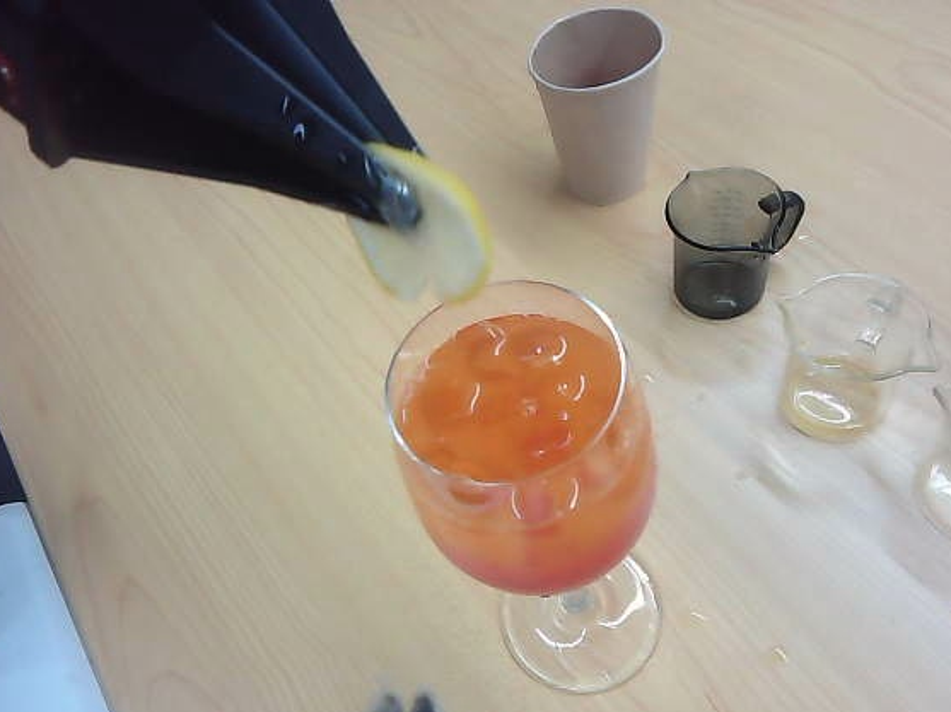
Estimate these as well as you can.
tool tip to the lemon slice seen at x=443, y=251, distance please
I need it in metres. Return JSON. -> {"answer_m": 0.116}
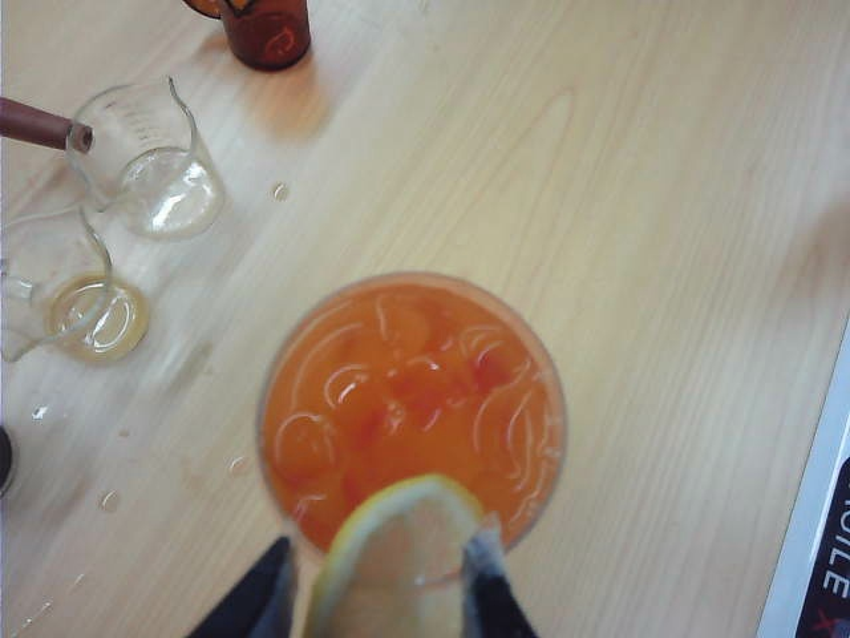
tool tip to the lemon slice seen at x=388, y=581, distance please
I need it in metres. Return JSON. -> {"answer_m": 0.016}
